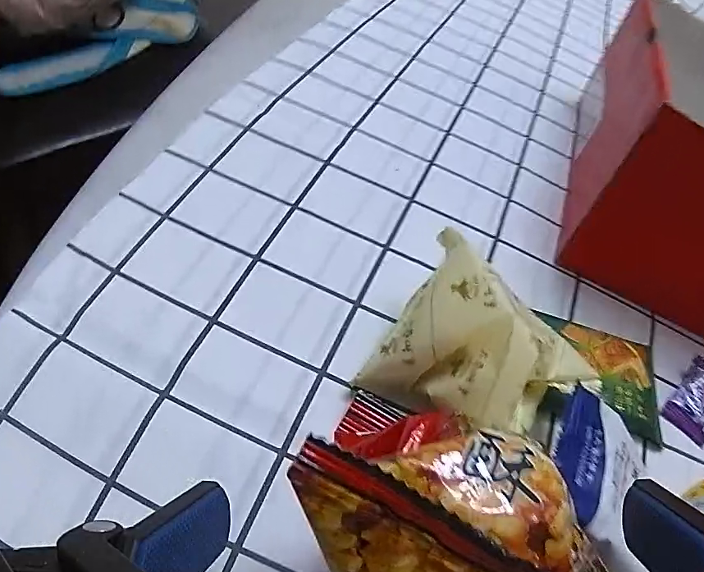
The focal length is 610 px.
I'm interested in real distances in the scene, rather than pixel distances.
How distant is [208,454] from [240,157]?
0.157 m

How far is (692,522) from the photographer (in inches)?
3.87

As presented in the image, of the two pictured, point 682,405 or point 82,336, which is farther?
point 682,405

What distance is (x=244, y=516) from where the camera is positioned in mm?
190

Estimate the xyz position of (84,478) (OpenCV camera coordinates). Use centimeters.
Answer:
(-9.1, 6.1, 18.4)

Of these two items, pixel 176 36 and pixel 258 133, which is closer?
pixel 258 133

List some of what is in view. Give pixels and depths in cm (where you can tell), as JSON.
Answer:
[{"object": "pale yellow pouch", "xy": [476, 336], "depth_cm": 20.5}, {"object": "clear orange chip bag", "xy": [459, 549]}, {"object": "checked tablecloth", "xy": [271, 188], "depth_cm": 29.2}]

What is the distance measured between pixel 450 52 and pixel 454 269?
277mm

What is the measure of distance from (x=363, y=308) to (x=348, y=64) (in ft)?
0.658

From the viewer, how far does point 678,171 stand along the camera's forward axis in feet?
0.789

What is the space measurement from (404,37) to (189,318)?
0.980 ft

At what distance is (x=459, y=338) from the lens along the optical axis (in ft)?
0.677

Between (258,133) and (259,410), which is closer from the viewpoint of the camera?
(259,410)

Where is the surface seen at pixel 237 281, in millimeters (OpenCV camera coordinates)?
(-47, -2, 252)

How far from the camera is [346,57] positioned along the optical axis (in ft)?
1.287

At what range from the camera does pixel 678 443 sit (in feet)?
0.816

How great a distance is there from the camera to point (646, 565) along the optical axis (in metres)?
0.110

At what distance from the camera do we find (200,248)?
0.259 metres
